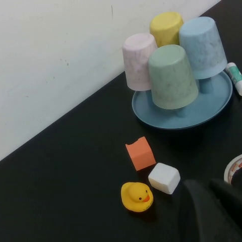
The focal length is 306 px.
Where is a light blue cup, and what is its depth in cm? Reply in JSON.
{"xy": [203, 48], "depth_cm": 48.5}
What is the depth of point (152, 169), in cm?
49.3
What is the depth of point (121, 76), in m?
0.73
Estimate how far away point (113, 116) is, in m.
0.63
